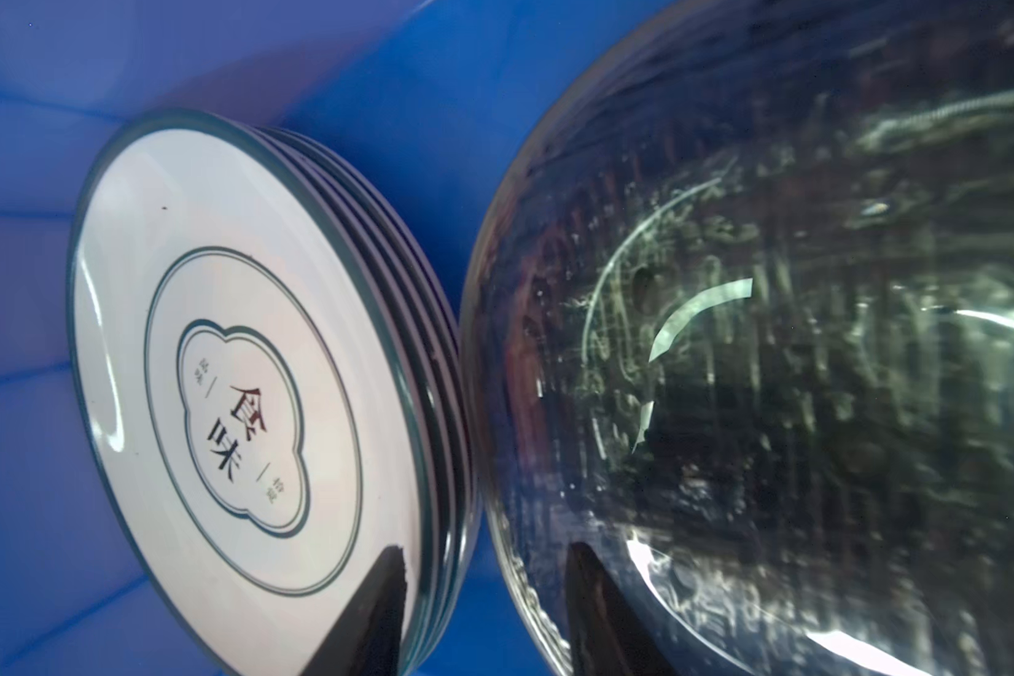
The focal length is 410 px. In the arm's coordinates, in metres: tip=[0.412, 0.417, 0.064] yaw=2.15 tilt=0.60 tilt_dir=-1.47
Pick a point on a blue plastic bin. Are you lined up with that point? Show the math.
Blue plastic bin: pixel (24, 66)
Spot straight below the gripper: (498, 545)
Gap right in the image ≈ -0.100 m
Gap up in the image ≈ 0.106 m
Image right, in the arm's axes = (cos(yaw), sin(yaw)) = (cos(2.15), sin(2.15)) = (-0.547, 0.837)
Image up, in the arm's axes = (-sin(yaw), cos(yaw)) = (-0.837, -0.547)
Move = gap right × image right + gap up × image up = -0.100 × (-0.547, 0.837) + 0.106 × (-0.837, -0.547) = (-0.034, -0.142) m
Target = tip + move = (0.412, 0.417) + (-0.034, -0.142) = (0.378, 0.275) m
Length of the move = √((-0.034)² + (-0.142)²) = 0.146 m
Lined up (within 0.02 m)? 0.146 ≥ 0.02, so no
